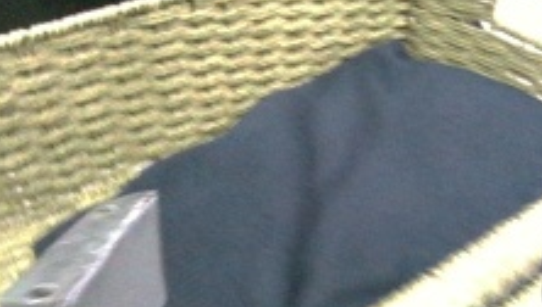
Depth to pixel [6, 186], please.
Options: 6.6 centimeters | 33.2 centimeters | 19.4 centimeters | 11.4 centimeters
33.2 centimeters
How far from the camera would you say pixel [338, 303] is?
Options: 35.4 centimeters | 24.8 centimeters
24.8 centimeters
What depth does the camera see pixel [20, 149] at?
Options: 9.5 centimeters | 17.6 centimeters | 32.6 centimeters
32.6 centimeters
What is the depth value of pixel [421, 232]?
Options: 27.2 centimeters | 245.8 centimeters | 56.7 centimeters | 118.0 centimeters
27.2 centimeters
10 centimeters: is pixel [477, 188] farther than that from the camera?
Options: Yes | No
Yes
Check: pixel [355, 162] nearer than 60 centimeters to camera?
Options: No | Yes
Yes
